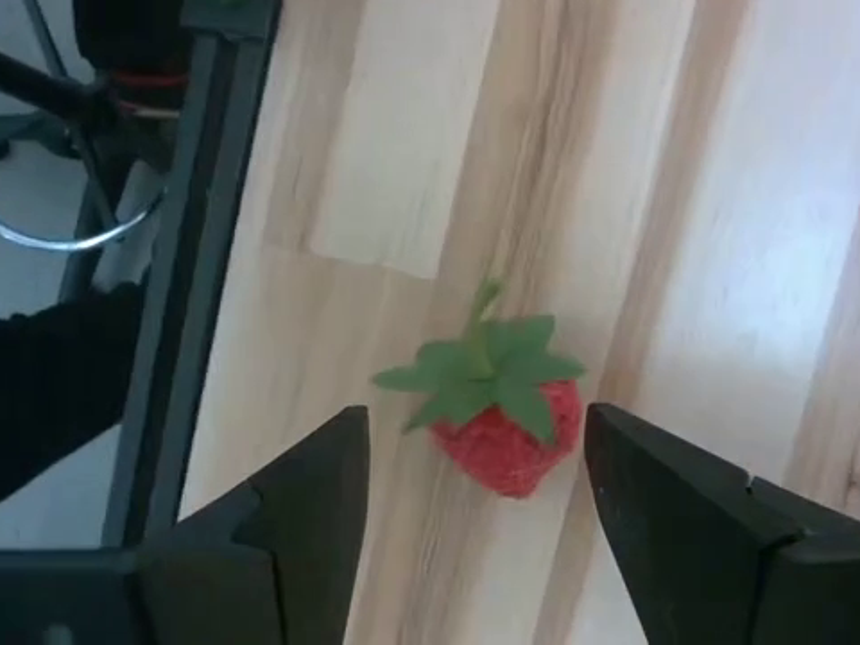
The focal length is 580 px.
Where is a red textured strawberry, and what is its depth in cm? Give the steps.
Location: (502, 409)
Opposite edges: (452, 341), (556, 462)
Size in pixels = sqrt((556 - 452)**2 + (462 - 341)**2) = 160 px
True size ~ 3.3 cm
Distance = focal length * true size / size in pixels = 580 * 3.3 / 160 = 12.0 cm
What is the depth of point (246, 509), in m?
0.066
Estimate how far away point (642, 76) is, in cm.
13.1
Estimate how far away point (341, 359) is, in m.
0.146
